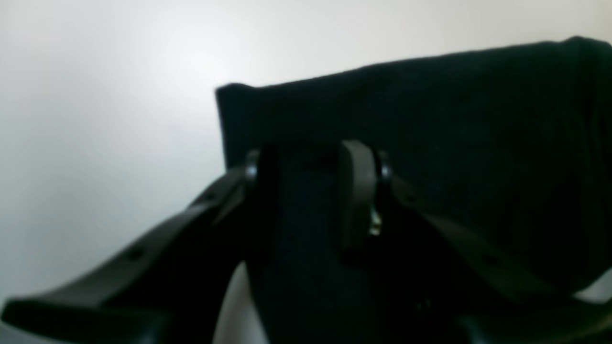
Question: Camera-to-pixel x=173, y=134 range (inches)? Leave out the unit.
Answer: 5.1

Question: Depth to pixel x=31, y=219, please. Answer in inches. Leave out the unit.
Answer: 4.4

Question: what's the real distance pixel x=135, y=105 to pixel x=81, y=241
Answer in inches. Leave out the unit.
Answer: 2.6

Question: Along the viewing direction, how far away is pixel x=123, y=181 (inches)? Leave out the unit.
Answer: 4.8

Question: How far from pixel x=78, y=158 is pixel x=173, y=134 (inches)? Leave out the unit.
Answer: 1.7

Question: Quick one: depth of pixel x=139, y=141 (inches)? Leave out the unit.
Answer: 4.9

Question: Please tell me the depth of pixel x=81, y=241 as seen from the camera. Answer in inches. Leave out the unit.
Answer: 4.5

